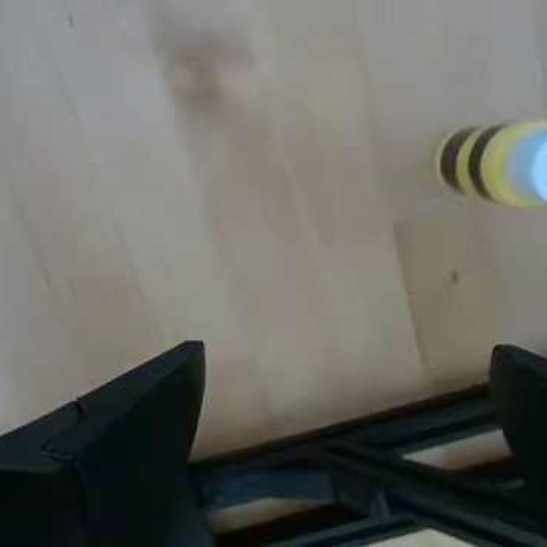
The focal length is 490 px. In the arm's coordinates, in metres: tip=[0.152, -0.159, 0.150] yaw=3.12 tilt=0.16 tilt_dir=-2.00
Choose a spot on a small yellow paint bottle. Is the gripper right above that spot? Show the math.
Small yellow paint bottle: pixel (534, 164)
Going straight down, the gripper lands at: (302, 252)
Error right in the image: about 0.073 m
Error up in the image: about 0.045 m
Image right, in the arm's axes = (cos(yaw), sin(yaw)) = (cos(3.12), sin(3.12)) = (-1.000, 0.022)
Image up, in the arm's axes = (-sin(yaw), cos(yaw)) = (-0.022, -1.000)
Move = error right * image right + error up * image up = 0.073 * (-1.000, 0.022) + 0.045 * (-0.022, -1.000) = (-0.074, -0.043) m
Goal = tip + move = (0.152, -0.159) + (-0.074, -0.043) = (0.078, -0.202) m
Length of the move = sqrt((-0.074)^2 + (-0.043)^2) = 0.086 m
Lined up (within 0.02 m)? 0.086 >= 0.02, so no
